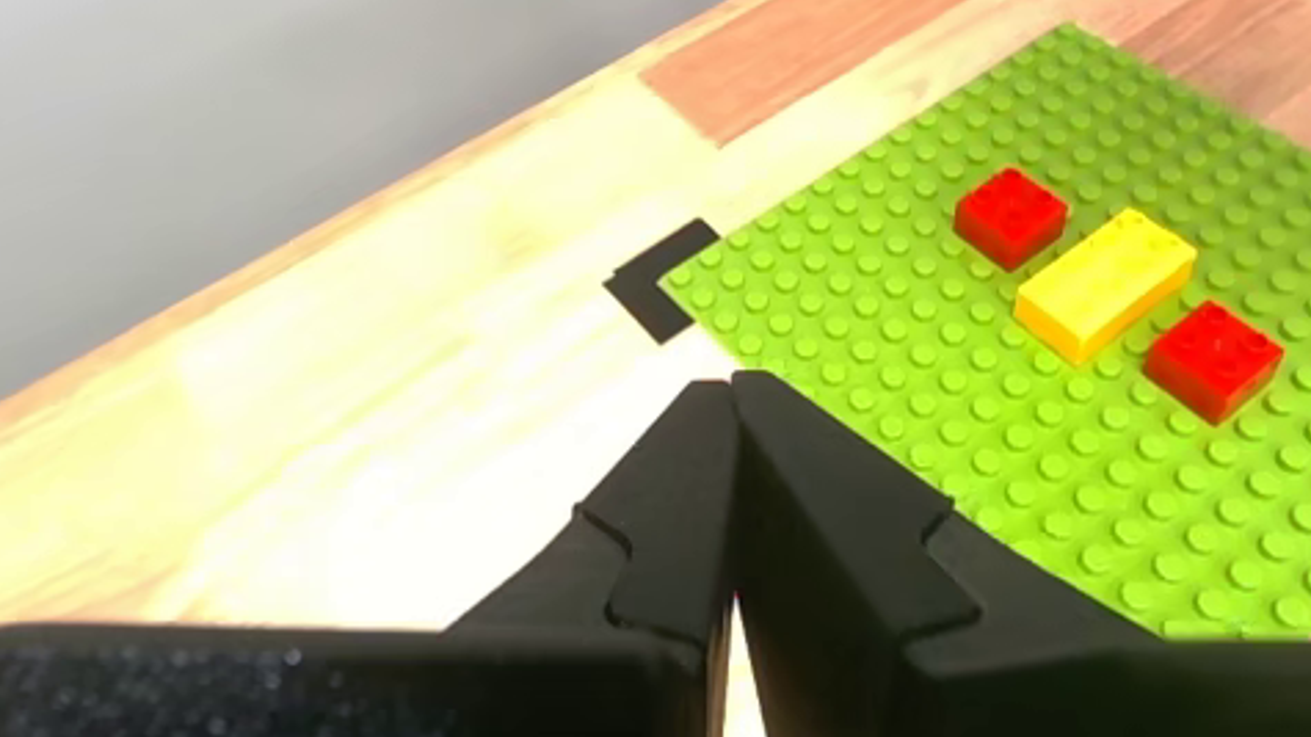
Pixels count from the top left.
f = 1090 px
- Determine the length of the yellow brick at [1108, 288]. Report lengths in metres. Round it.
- 0.07 m
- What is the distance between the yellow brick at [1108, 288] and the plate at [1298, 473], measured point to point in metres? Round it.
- 0.09 m
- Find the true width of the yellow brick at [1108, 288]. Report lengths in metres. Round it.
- 0.04 m
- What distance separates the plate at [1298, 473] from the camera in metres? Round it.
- 0.37 m
